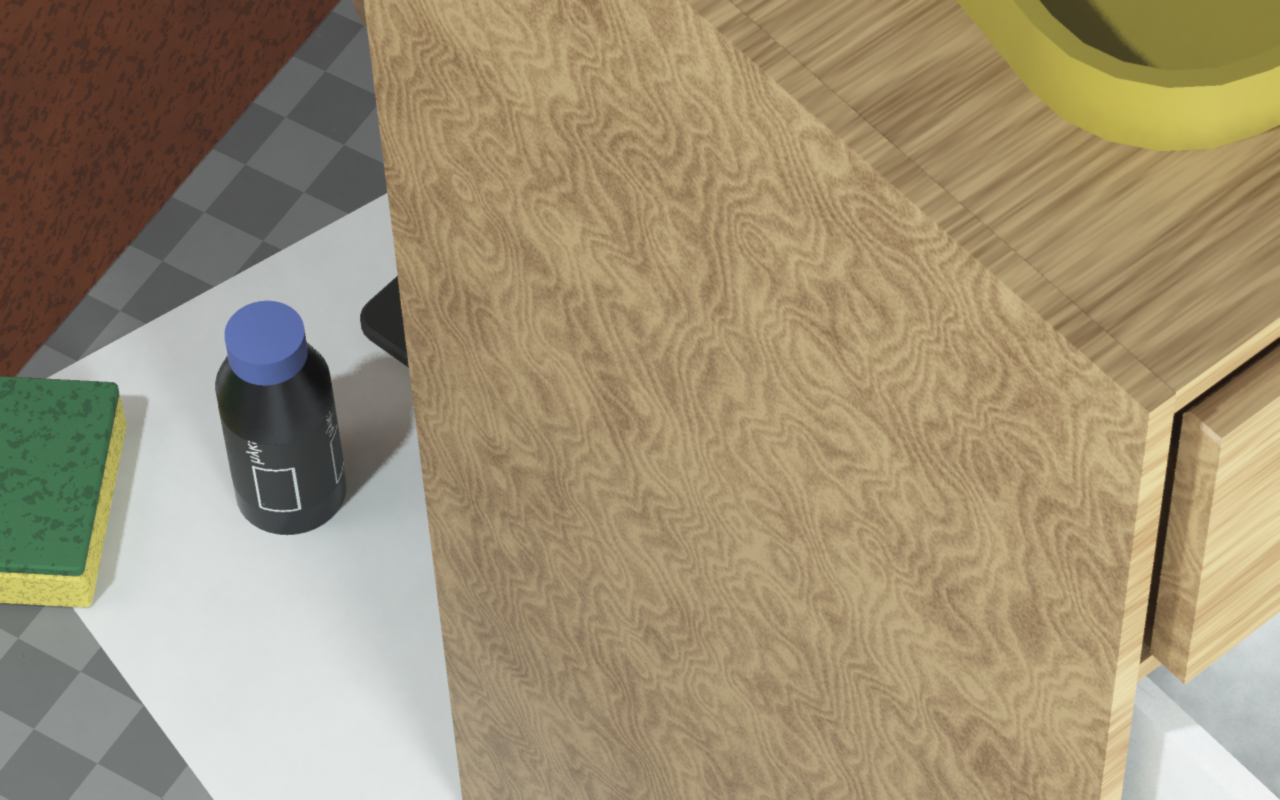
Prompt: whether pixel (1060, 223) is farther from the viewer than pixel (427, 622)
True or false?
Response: False

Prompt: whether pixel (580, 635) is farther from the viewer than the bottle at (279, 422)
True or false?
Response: False

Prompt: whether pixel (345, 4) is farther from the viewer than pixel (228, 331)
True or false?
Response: True

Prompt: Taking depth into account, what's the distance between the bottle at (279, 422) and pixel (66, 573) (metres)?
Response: 0.10 m

